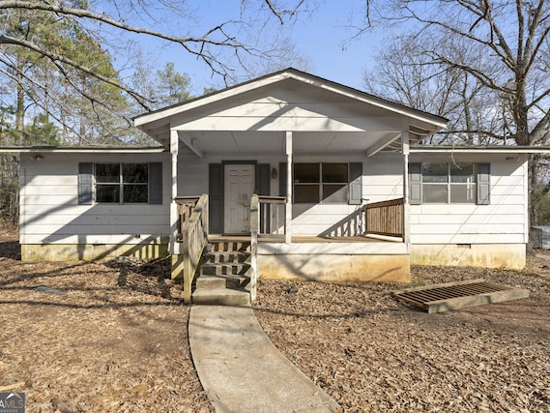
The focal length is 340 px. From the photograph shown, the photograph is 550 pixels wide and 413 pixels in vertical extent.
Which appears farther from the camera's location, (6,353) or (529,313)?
(529,313)

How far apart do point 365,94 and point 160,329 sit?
208 inches

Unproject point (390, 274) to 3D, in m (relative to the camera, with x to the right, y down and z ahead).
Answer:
(2.29, 1.34, 6.79)

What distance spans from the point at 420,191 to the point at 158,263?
6777 millimetres

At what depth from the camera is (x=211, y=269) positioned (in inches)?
235

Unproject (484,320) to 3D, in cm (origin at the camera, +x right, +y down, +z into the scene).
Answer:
(284, 154, 465)

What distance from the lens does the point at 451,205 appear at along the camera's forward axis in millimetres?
8901

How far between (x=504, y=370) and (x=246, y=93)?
5.76 metres

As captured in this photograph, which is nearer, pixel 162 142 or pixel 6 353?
pixel 6 353

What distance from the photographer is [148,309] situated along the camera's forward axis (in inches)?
194

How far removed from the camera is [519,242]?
29.3ft

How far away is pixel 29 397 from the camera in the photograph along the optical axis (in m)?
2.57

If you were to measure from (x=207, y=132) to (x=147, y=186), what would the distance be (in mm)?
2826

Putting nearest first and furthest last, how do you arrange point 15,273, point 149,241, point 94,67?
point 15,273 < point 149,241 < point 94,67

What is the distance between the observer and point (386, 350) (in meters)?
3.60

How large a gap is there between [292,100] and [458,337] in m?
4.89

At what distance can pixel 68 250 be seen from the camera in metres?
8.73

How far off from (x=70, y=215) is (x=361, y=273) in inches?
288

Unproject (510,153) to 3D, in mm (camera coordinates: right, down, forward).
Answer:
(5839, -1319, 8511)

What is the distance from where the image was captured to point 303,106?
6746mm

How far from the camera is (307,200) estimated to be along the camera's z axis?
351 inches

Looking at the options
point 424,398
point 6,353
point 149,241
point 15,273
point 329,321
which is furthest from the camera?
point 149,241

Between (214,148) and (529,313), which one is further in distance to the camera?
(214,148)
